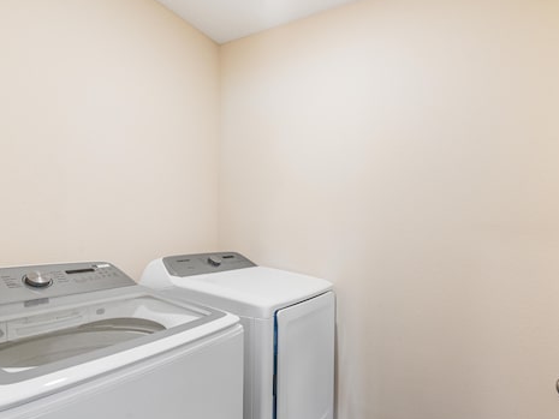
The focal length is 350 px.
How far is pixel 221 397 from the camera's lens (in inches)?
40.5

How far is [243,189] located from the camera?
2214 millimetres

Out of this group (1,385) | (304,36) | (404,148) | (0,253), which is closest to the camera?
(1,385)

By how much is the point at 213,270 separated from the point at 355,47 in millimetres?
1389

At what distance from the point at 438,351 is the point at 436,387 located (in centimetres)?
17

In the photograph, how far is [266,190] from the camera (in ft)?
6.95

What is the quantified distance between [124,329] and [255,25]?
1.82 meters

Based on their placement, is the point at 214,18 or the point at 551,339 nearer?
the point at 551,339

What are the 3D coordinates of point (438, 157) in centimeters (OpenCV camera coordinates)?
(74, -24, 162)

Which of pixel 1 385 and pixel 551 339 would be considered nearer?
pixel 1 385

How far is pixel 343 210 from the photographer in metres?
1.85

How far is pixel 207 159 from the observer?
2.26 m

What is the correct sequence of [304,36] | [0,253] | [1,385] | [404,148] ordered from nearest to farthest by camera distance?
[1,385] < [0,253] < [404,148] < [304,36]

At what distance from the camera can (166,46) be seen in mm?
1993

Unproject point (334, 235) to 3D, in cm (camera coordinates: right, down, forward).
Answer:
(30, 15, 187)

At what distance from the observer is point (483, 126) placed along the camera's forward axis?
152cm

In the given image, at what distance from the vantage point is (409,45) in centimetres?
172

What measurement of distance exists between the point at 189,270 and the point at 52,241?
58 cm

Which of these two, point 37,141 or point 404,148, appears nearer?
point 37,141

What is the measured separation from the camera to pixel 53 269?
1.32m

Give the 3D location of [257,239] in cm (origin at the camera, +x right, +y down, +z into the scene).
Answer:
(-13, 19, 214)

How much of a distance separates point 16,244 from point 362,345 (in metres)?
1.61

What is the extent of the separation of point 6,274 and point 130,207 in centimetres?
65
